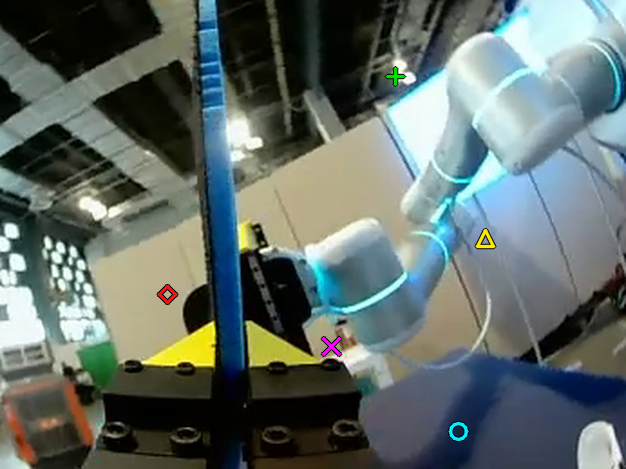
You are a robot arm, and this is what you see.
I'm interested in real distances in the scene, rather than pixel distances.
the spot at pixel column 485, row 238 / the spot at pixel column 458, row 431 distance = 1.80 metres
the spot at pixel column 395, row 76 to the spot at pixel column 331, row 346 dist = 8.21 metres
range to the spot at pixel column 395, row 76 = 8.85 metres
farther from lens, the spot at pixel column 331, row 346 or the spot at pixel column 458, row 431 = the spot at pixel column 331, row 346
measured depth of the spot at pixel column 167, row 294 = 2.54 metres
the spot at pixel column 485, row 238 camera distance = 2.18 metres
